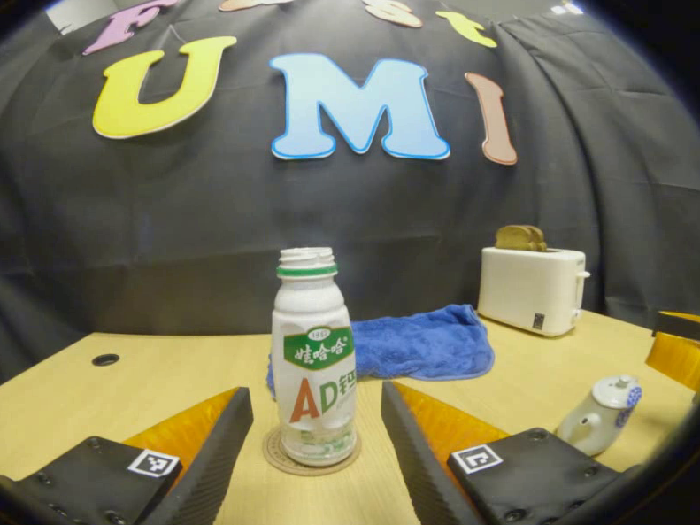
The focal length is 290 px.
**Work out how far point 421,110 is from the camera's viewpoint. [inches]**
That's 19.2 inches.

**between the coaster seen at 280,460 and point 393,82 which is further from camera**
Point 393,82, by depth.

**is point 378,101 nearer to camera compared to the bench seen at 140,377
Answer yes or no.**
no

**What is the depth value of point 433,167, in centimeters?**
The camera is 51.4 centimeters from point 433,167.

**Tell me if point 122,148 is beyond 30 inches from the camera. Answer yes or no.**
no

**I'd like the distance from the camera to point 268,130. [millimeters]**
It's roughly 423 millimeters from the lens.

